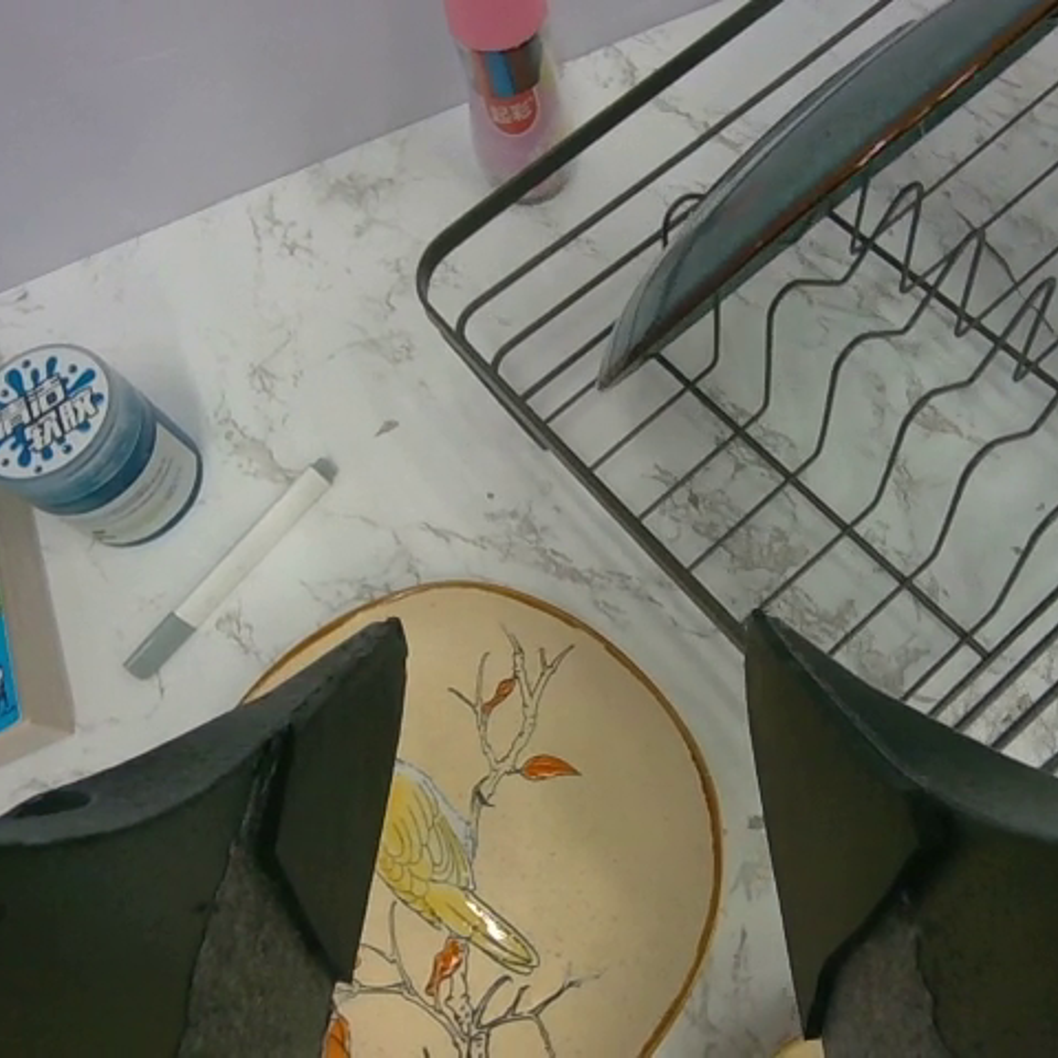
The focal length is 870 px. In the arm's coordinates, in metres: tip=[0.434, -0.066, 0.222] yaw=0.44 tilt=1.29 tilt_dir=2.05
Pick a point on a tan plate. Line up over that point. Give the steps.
Tan plate: pixel (547, 891)
Going straight down, the gripper lands at: (641, 781)
Error right in the picture ≈ -0.037 m
Error up in the picture ≈ -0.038 m
Picture right, in the arm's axes = (cos(yaw), sin(yaw)) = (cos(0.44), sin(0.44)) = (0.905, 0.426)
Picture up, in the arm's axes = (-sin(yaw), cos(yaw)) = (-0.426, 0.905)
Move = error right · picture right + error up · picture up = -0.037 · (0.905, 0.426) + (-0.038) · (-0.426, 0.905) = (-0.017, -0.050) m
Goal = tip + move = (0.434, -0.066) + (-0.017, -0.050) = (0.417, -0.116) m
Distance to move = √((-0.017)² + (-0.050)²) = 0.053 m
Lined up already (within 0.02 m)? 0.053 ≥ 0.02, so no
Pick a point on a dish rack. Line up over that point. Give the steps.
Dish rack: pixel (962, 441)
Going straight down, the gripper lands at: (641, 781)
Error right in the picture ≈ 0.143 m
Error up in the picture ≈ 0.143 m
Picture right, in the arm's axes = (cos(yaw), sin(yaw)) = (cos(0.44), sin(0.44)) = (0.905, 0.426)
Picture up, in the arm's axes = (-sin(yaw), cos(yaw)) = (-0.426, 0.905)
Move = error right · picture right + error up · picture up = 0.143 · (0.905, 0.426) + 0.143 · (-0.426, 0.905) = (0.068, 0.190) m
Goal = tip + move = (0.434, -0.066) + (0.068, 0.190) = (0.502, 0.124) m
Distance to move = √(0.068² + 0.190²) = 0.202 m
Lined up already (within 0.02 m)? 0.202 ≥ 0.02, so no
